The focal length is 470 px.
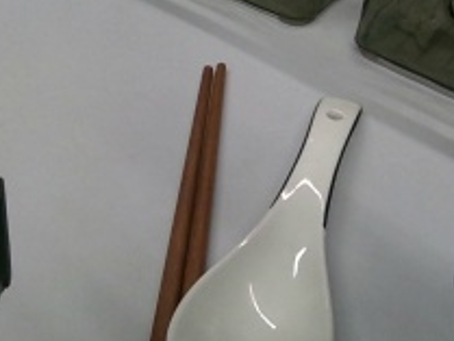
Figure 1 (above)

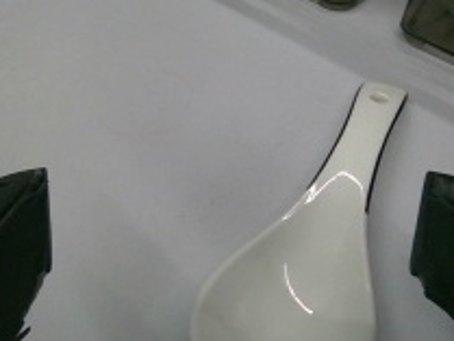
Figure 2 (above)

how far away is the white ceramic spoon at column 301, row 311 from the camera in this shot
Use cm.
12.1

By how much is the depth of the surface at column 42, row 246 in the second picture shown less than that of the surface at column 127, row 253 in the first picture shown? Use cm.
7.5

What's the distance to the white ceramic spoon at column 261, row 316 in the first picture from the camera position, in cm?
13.5

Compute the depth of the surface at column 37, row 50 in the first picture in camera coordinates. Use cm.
23.1

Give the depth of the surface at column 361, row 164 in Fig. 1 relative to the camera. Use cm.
18.2

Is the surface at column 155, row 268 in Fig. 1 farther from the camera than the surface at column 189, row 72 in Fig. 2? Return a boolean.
False

